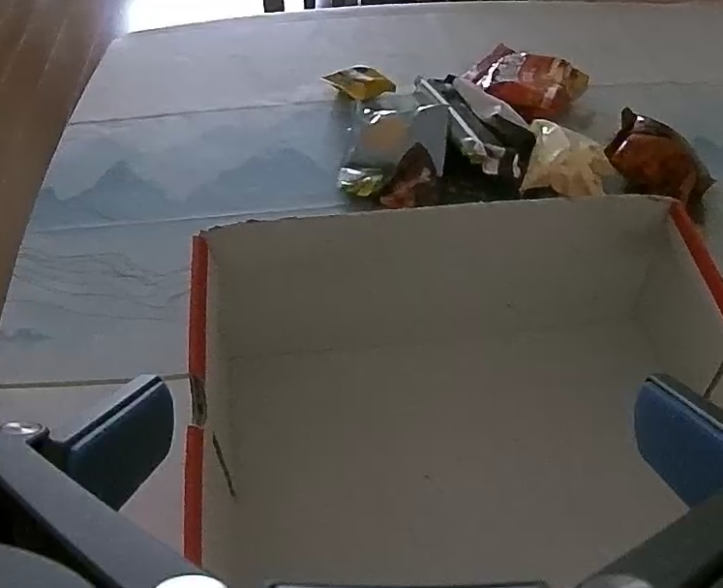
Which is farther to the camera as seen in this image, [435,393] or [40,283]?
[40,283]

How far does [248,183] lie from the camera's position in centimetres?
57.0

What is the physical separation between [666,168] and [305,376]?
1.051ft

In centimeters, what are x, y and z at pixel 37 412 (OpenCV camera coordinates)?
(-20.5, 7.9, 42.5)

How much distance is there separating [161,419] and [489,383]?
33.1 cm

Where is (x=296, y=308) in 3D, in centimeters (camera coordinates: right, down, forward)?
(-3.8, 0.9, 42.8)

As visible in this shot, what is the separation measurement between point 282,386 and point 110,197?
23.5 cm

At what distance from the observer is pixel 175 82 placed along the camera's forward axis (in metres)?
0.67

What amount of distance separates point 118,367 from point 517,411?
0.826 ft

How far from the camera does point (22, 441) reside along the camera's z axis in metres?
0.09

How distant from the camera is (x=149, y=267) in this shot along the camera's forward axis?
1.670ft

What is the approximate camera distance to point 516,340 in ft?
1.51

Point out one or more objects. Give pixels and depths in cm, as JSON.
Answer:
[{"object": "empty cardboard box", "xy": [453, 397], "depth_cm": 43.5}]

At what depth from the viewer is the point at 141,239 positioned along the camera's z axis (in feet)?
1.73

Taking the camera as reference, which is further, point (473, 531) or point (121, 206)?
point (121, 206)

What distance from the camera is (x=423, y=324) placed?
17.77 inches

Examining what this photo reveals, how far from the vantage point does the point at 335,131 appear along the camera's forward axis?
0.62m

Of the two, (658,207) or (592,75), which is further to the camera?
(592,75)
